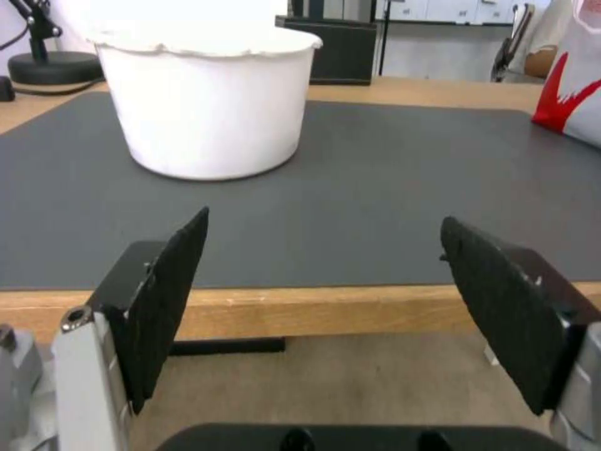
camera to point <69, 46> distance pls
(in inches) Spell it out.
twenty-eight inches
What's the as-the-crow-flies distance from point <69, 46> to point <265, 39>? (in inches) Spell it out.
twenty-five inches
Would you say point <529, 128> lies more than 29 inches from where the camera is?
no
